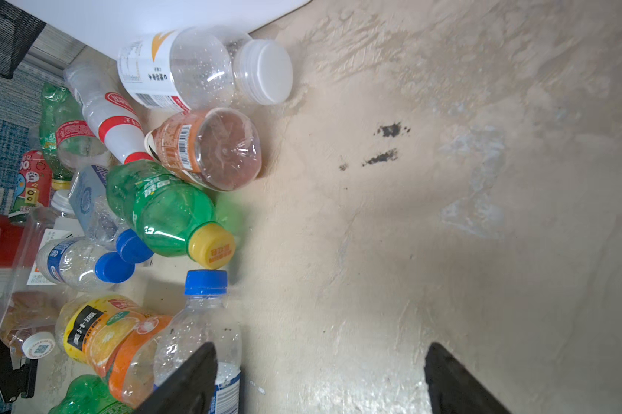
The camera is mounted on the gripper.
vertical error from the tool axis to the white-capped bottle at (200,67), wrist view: up 4 inches
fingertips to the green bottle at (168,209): left 5 inches, up 0 inches, forward 5 inches
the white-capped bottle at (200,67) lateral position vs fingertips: left 4 inches
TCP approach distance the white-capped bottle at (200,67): 7 inches
